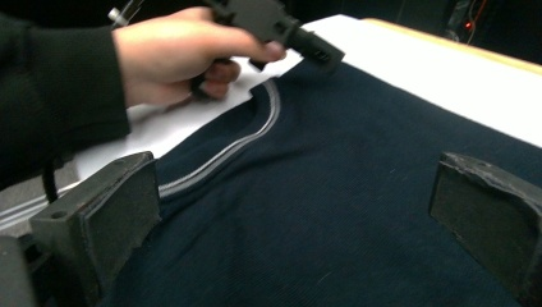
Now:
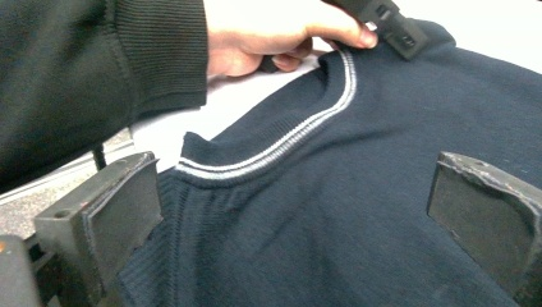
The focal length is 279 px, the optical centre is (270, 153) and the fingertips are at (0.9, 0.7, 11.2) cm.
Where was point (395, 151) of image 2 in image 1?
[307, 168]
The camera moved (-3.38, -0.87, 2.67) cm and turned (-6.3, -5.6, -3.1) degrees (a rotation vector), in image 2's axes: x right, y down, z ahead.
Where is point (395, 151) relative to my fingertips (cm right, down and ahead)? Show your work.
Same point in image 1: (307, 168)
Lens distortion: small
With the camera's turn undone = (307, 168) rotated by (6.3, 5.6, 3.1) degrees = (335, 140)
Parallax in x = 335 - 395 = -60 px
Pixels from centre = 335 - 270 = 65 px
Depth = (focal length * move right - pixels from centre * move ahead) / parallax = (279 * (-3.38) - 65 * 2.67) / (-60) = (-943.02 - 173.55) / (-60) = -1116.57 / (-60) = 18.6 cm
Right of the camera = (x - centre x) * depth / focal length = (395 - 270) * 18.6 / 279 = 8.3 cm
Down from the camera = (y - centre y) * depth / focal length = (151 - 153) * 18.6 / 279 = -0.1 cm
From the fingertips = (right, down, depth) - fingertips = (8.3, -0.1, 18.6) - (0.9, 0.7, 11.2) = (7.4, -0.8, 7.4) cm
Between the fingers? no
